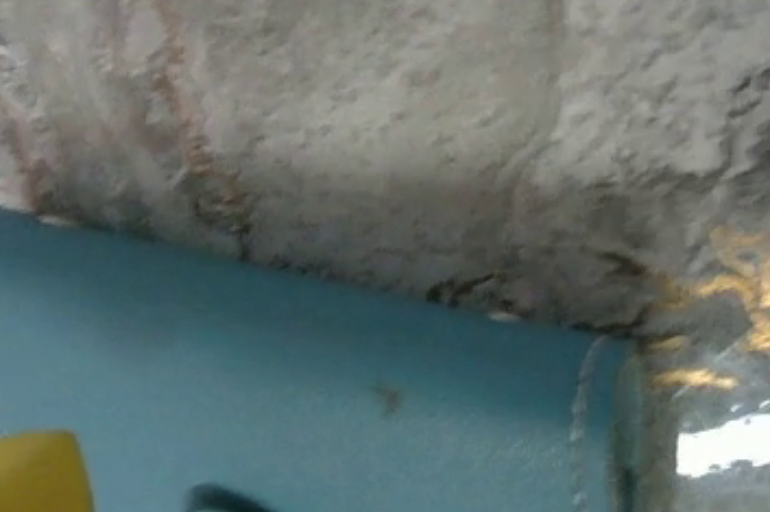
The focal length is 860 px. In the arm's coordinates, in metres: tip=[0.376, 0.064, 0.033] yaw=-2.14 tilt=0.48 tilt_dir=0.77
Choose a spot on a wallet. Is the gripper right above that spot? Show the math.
Wallet: at (347, 415)
Going straight down, the gripper lands at: (468, 464)
Gap right in the picture ≈ -0.015 m
Gap up in the picture ≈ 0.003 m
Picture right, in the arm's axes = (cos(yaw), sin(yaw)) = (cos(-2.14), sin(-2.14)) = (-0.539, -0.842)
Picture up, in the arm's axes = (-sin(yaw), cos(yaw)) = (0.842, -0.539)
Move = gap right × picture right + gap up × picture up = -0.015 × (-0.539, -0.842) + 0.003 × (0.842, -0.539) = (0.011, 0.011) m
Target = tip + move = (0.376, 0.064) + (0.011, 0.011) = (0.387, 0.075) m
Distance to move = √(0.011² + 0.011²) = 0.016 m
Lined up (within 0.02 m)? 0.016 < 0.02, so yes
